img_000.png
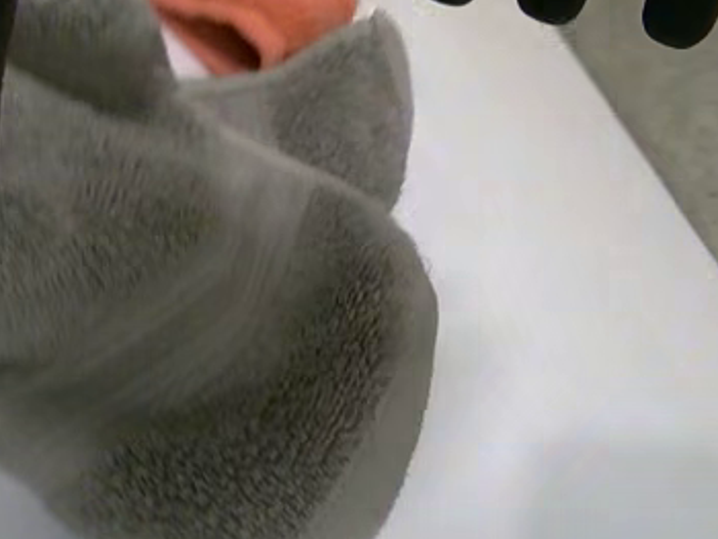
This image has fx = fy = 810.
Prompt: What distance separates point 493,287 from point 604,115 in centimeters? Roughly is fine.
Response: 29

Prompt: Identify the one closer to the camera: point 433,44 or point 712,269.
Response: point 433,44

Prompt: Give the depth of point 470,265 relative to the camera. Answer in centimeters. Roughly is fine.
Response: 40

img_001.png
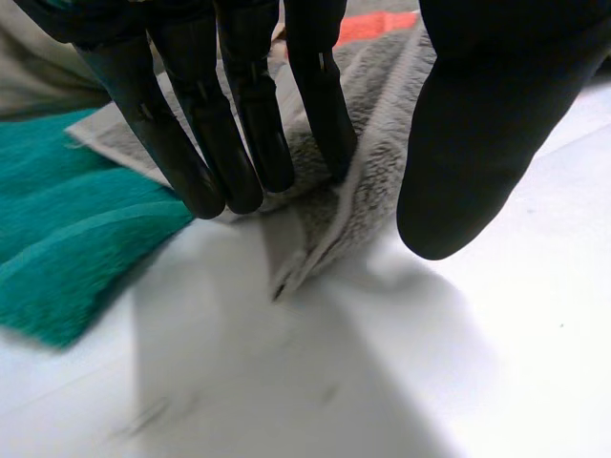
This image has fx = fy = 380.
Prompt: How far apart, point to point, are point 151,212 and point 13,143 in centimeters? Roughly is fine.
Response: 13

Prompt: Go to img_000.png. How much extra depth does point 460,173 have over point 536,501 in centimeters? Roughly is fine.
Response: 12

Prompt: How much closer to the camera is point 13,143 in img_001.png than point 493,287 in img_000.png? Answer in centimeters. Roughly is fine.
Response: 16

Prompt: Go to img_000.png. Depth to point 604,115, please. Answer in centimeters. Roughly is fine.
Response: 62

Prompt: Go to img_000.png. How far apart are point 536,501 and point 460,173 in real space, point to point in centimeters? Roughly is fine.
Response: 18

